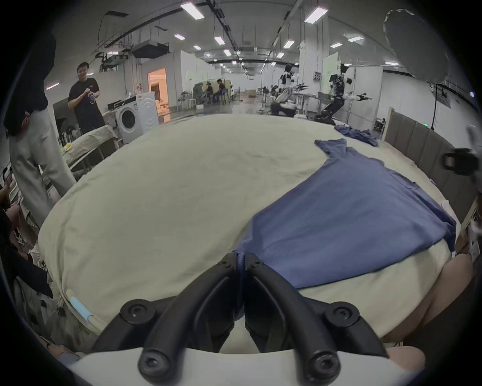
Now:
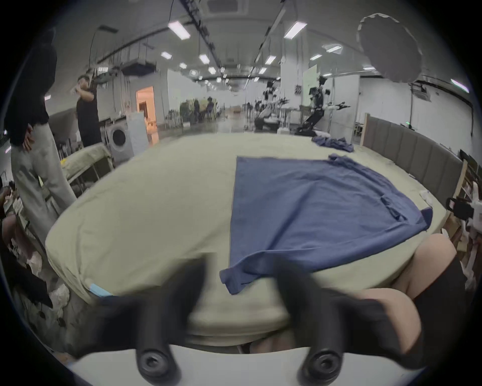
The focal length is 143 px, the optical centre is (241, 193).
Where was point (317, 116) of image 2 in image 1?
[336, 105]
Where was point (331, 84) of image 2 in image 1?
[353, 73]
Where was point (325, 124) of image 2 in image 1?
[344, 114]
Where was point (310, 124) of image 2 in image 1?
[329, 113]
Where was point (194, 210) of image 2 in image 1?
[190, 208]
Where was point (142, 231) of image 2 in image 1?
[123, 234]
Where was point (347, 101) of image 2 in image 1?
[368, 92]
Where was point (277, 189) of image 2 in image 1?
[303, 184]
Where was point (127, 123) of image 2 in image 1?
[136, 104]
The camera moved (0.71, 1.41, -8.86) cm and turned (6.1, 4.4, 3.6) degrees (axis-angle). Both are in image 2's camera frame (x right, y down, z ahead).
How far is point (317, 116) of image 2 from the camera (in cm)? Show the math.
In image 1: (336, 105)
Lens distortion: too large to triangulate
Depth by eye ≈ 234.9 cm
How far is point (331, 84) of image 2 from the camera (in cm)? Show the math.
In image 1: (353, 73)
Lens distortion: too large to triangulate
Depth by eye ≈ 244.3 cm
